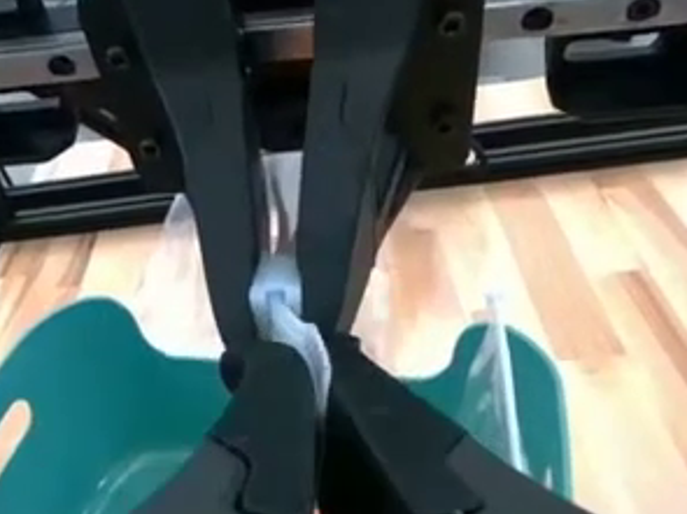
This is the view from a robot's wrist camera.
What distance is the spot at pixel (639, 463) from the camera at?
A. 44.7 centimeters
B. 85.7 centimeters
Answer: A
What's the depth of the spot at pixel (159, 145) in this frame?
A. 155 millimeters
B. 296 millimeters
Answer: A
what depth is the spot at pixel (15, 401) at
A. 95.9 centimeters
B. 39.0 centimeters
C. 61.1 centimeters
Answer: B
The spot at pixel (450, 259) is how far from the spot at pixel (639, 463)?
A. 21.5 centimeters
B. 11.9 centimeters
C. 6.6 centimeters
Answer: A
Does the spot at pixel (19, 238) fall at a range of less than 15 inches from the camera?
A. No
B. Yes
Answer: A
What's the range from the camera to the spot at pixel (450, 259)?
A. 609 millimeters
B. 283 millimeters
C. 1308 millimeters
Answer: A
